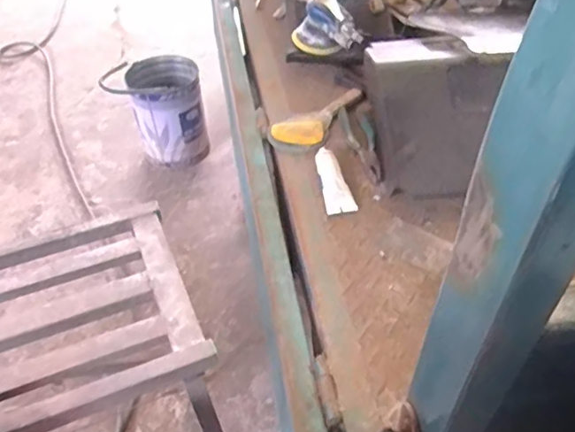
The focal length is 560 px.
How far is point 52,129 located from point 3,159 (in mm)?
273

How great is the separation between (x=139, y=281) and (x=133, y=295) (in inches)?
0.97

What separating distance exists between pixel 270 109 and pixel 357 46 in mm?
245

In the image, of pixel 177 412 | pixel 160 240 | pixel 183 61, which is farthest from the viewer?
pixel 183 61

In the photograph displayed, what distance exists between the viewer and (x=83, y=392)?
0.74 meters

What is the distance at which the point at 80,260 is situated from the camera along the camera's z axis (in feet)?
3.10

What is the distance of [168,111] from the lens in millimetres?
2038

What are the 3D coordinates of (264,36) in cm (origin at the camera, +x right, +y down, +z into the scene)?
(-5.9, -45.1, 139.6)

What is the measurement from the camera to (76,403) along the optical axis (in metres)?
0.73

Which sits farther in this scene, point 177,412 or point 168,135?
point 168,135

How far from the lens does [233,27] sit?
5.065 ft

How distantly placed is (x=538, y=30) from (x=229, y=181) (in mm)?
1969

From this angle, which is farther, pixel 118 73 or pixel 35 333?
pixel 118 73

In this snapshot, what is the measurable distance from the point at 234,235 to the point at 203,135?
473 mm

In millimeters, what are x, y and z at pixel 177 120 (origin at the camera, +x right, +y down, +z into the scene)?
(-413, -357, 2084)

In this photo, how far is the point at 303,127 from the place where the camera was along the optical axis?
1106 millimetres

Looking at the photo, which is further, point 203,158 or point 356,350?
point 203,158

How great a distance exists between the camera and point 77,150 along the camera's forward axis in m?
2.41

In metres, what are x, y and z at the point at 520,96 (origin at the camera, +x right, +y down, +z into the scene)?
(0.086, -0.044, 0.204)

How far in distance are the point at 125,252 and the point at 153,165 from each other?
4.292 ft

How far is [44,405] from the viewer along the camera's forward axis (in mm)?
723

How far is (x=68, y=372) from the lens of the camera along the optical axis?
78.7 cm

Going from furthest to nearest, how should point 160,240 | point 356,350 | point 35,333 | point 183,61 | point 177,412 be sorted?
point 183,61 → point 177,412 → point 160,240 → point 35,333 → point 356,350
